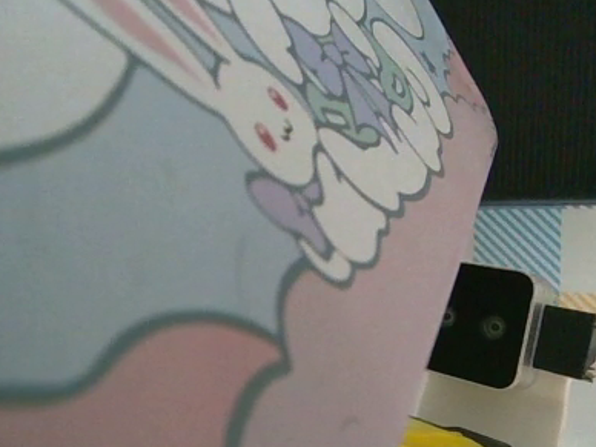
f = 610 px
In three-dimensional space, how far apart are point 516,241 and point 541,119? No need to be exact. 9 in.
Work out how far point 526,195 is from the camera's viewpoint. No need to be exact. 19 in.
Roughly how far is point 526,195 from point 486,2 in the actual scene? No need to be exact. 6 in.
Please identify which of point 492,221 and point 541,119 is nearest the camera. Point 541,119.
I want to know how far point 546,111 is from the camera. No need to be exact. 18 in.
